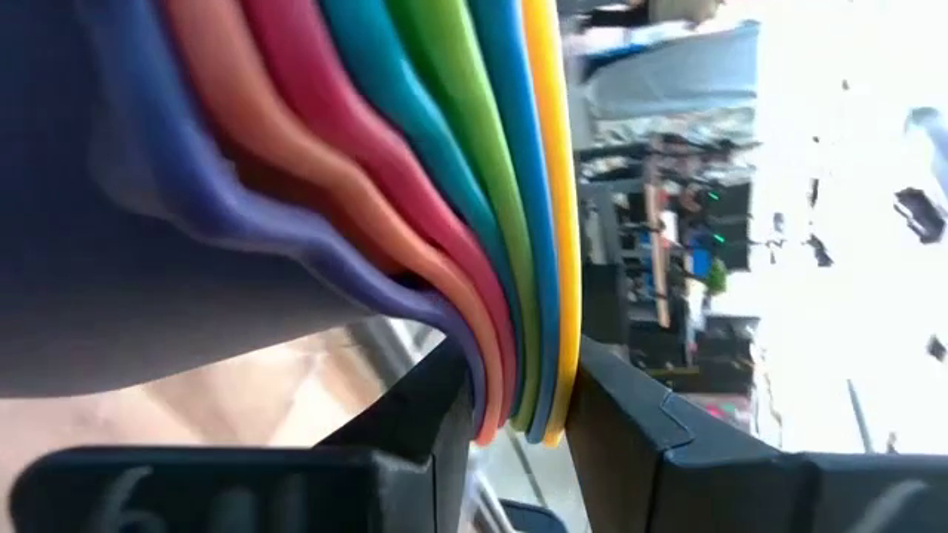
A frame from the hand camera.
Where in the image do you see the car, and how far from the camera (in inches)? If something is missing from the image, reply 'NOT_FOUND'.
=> NOT_FOUND
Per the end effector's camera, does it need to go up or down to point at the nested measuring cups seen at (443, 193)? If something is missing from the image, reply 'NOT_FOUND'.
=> Go up to aim at the nested measuring cups seen at (443, 193).
